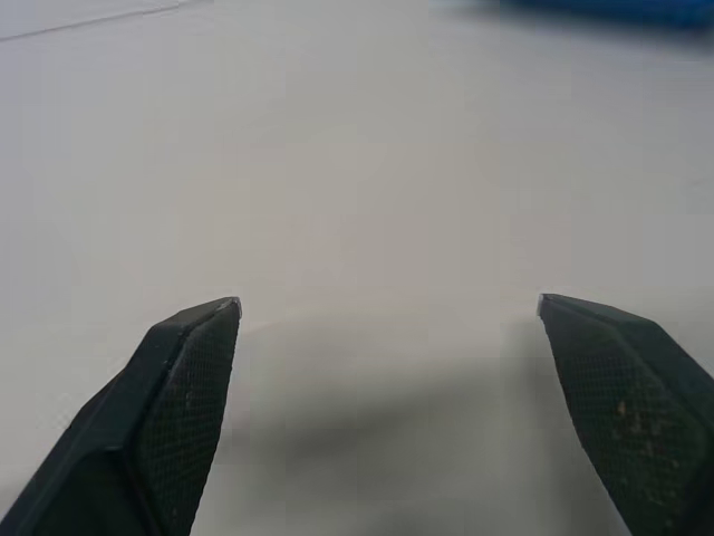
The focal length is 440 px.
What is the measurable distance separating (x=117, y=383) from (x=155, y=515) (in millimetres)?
19

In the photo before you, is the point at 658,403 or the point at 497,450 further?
the point at 497,450

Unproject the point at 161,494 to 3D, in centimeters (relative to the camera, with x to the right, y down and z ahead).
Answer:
(-2.8, 3.2, 6.2)

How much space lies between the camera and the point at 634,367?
66mm

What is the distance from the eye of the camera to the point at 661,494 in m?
0.062

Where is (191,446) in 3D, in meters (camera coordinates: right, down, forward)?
(-0.027, 0.029, 0.071)

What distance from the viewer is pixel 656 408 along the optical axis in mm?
62

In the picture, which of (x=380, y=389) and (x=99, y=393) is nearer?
(x=99, y=393)

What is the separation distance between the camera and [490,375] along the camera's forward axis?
107mm

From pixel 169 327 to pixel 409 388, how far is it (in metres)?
0.061

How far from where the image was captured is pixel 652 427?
64 millimetres

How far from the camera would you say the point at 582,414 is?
0.082m

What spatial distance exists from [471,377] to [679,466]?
52 mm

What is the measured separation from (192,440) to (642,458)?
7.1cm

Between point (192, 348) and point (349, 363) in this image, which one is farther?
point (349, 363)

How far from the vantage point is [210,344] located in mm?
81

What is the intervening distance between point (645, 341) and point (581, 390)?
0.061 feet

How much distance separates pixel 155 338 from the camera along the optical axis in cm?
7.2

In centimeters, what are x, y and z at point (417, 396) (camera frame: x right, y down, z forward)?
(1.5, 3.1, 10.8)

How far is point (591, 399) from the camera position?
3.11 inches
